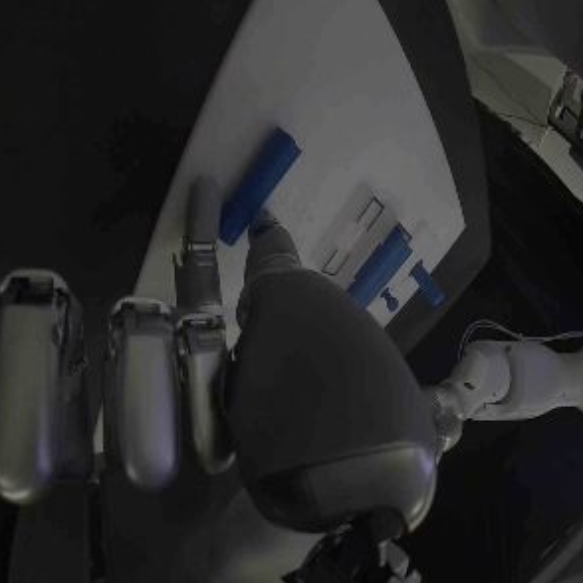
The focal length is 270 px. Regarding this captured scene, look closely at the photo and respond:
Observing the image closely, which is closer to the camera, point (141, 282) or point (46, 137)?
point (46, 137)

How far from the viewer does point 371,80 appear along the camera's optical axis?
0.13 metres

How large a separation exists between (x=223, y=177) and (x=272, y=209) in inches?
1.46

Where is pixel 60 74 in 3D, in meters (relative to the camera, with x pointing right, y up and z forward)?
(-0.079, 0.064, 0.058)

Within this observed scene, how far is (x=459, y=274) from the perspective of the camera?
525 millimetres

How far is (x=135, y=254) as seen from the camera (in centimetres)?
12.0

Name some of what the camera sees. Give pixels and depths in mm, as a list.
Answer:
- blue peg [262, 183]: 115 mm
- board [344, 86]: 121 mm

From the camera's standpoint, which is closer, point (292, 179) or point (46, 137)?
point (46, 137)

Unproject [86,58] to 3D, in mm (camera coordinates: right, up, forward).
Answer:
(-69, 68, 61)

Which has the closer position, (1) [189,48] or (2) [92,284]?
(1) [189,48]

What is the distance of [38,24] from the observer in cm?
4.4

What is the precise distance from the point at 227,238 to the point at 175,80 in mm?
64

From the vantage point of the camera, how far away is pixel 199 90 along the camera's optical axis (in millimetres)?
92

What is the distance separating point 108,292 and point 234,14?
12.8 centimetres

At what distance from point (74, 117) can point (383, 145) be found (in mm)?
172

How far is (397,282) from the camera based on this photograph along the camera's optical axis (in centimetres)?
30.9

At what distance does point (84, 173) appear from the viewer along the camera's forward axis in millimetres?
84

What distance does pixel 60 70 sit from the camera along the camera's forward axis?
58mm
